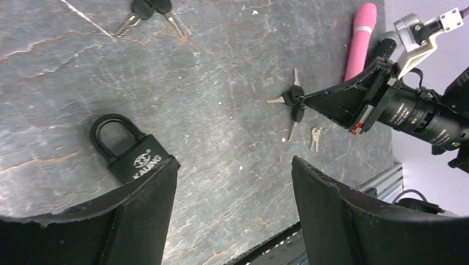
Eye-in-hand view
Left or right: which direction should I push the black lock near column 131, row 165 to close its gap with the photo's centre line?
Right

If the image is covered over from the bottom upward, is the key near column 144, row 14 hidden before the black lock near column 131, row 165?
No

